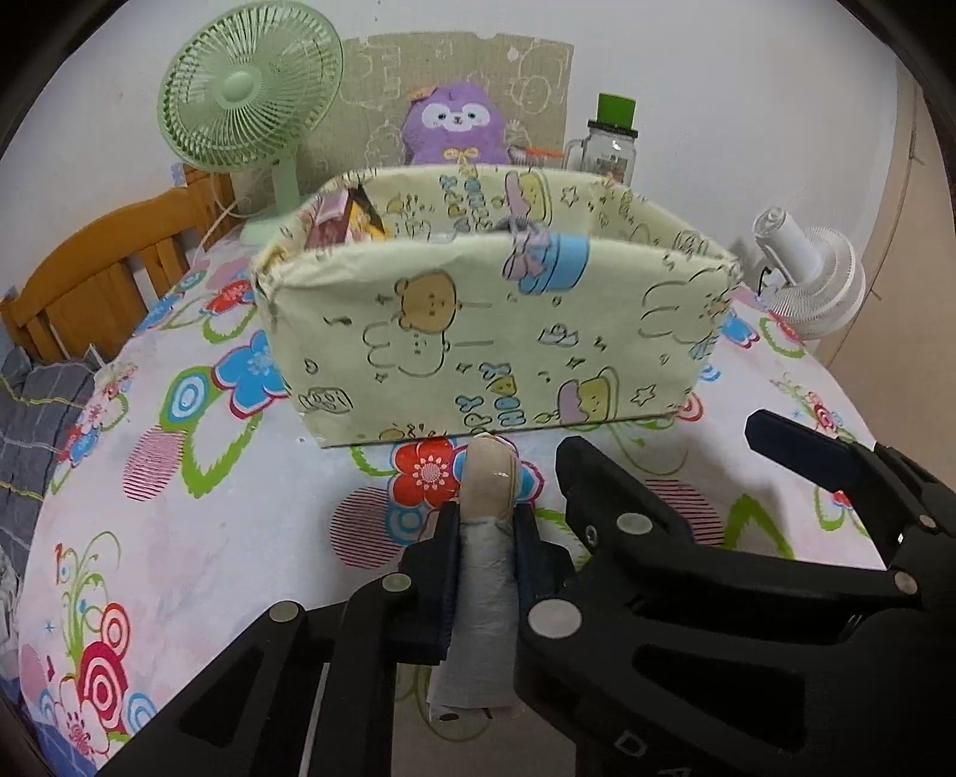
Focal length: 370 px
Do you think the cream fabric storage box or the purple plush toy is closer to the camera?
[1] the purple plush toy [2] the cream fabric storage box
2
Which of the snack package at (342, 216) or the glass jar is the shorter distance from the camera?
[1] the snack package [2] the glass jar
1
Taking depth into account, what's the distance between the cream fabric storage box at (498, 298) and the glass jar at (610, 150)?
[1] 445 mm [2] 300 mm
1
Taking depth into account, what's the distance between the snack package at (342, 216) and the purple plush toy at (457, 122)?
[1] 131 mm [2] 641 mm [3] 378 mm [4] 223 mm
3
